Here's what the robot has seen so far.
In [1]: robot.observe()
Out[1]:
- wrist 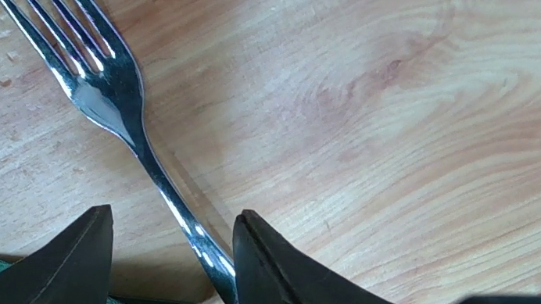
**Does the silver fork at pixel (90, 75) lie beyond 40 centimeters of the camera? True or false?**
false

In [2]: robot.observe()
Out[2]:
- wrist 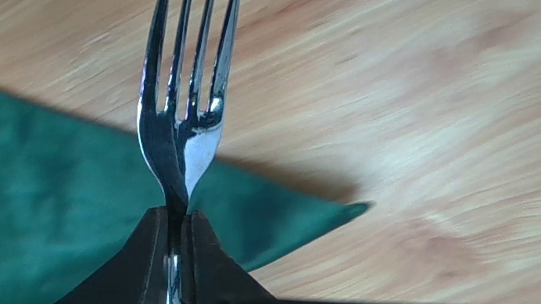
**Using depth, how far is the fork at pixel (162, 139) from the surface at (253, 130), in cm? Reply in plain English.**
Around 13.4 centimeters.

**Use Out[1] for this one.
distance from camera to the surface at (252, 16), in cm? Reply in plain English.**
Approximately 14.9 centimeters.

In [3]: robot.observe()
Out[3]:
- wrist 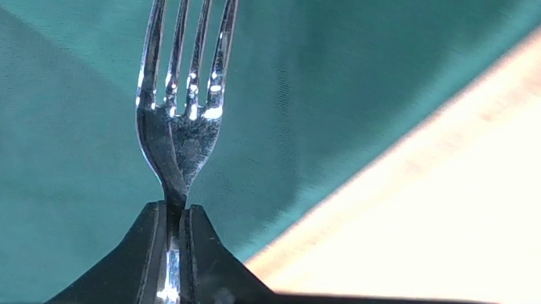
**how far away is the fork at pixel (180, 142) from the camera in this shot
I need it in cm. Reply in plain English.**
Estimated at 12.8 centimeters.

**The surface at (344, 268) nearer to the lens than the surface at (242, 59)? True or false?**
false

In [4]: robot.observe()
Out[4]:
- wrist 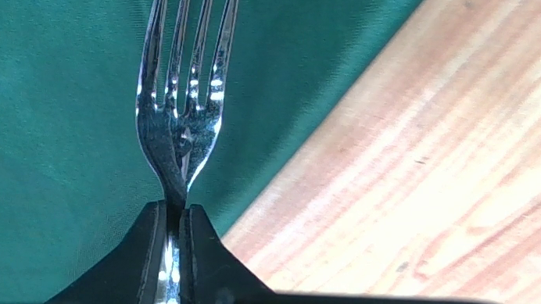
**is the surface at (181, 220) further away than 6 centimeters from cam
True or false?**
true

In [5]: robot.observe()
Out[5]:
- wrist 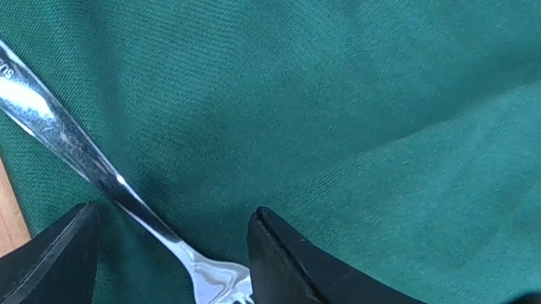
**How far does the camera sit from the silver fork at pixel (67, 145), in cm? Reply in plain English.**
14.3 centimeters, roughly.

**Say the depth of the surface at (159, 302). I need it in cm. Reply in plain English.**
About 16.3 centimeters from the camera.

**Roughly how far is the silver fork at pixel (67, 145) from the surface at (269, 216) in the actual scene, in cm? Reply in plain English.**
About 6.4 centimeters, straight-line.

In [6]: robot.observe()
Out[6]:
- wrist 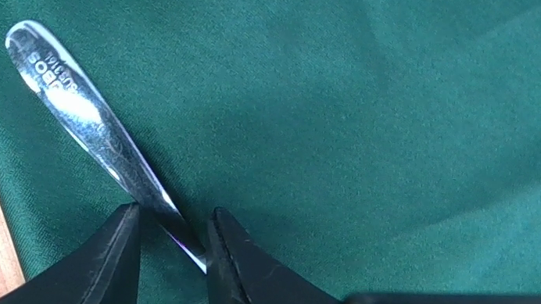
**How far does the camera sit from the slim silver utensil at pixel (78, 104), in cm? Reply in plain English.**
The depth is 13.5 centimeters.

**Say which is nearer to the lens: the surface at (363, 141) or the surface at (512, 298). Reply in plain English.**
The surface at (512, 298), by the look of it.

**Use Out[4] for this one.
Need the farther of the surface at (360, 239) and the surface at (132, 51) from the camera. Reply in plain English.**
That would be the surface at (360, 239).

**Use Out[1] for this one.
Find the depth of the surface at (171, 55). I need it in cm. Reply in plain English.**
I'd say 14.8 centimeters.

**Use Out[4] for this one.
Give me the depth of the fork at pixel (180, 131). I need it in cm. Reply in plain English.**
13.2 centimeters, roughly.

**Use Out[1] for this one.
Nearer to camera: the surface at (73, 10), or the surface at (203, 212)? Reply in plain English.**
The surface at (73, 10) sits closer.

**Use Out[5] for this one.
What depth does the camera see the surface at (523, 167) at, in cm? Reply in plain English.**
Its depth is about 21.0 centimeters.

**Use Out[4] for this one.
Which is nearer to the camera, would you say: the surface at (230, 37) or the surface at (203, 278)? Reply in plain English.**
The surface at (203, 278) is nearer.

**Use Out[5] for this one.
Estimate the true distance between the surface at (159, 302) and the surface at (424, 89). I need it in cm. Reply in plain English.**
Around 11.8 centimeters, point to point.

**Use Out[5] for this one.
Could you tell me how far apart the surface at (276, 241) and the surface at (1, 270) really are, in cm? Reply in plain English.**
About 5.7 centimeters apart.

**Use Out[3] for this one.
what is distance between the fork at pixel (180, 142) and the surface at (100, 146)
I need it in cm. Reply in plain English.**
8.1 centimeters

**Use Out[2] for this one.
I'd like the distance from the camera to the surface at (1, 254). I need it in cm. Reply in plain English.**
Estimated at 28.6 centimeters.

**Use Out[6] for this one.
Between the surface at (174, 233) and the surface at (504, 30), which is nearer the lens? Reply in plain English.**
The surface at (174, 233) is closer.

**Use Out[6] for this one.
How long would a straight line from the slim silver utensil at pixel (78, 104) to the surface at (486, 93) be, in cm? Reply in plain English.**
Best guess: 12.8 centimeters.

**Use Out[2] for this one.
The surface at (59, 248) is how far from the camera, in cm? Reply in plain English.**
Estimated at 28.3 centimeters.

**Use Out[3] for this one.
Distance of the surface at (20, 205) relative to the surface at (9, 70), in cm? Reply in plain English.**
Somewhere around 7.6 centimeters.

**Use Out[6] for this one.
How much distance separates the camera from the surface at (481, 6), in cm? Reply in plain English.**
It's 17.2 centimeters away.

